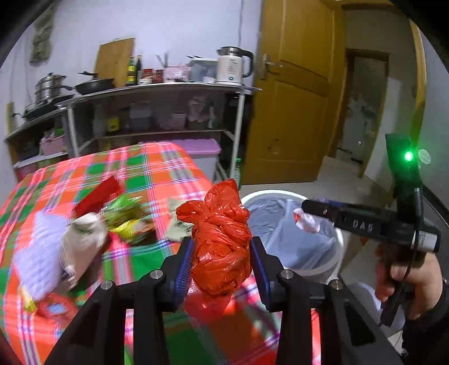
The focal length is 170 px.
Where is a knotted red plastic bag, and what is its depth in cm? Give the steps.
Position in the image: (220, 231)
Edge pixels: (195, 245), (250, 231)
Apparent size = √((250 - 195)² + (245 - 231)²) = 57 px
Real size ≈ 3.9 cm
Depth = focal length × real size / apparent size = 170 × 3.9 / 57 = 11.6 cm
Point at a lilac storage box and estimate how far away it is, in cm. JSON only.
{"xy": [203, 151], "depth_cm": 100.4}
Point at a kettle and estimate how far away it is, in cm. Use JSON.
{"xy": [229, 66], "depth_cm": 71.8}
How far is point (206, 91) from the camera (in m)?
0.97
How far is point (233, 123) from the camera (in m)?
1.14
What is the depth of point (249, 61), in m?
0.77
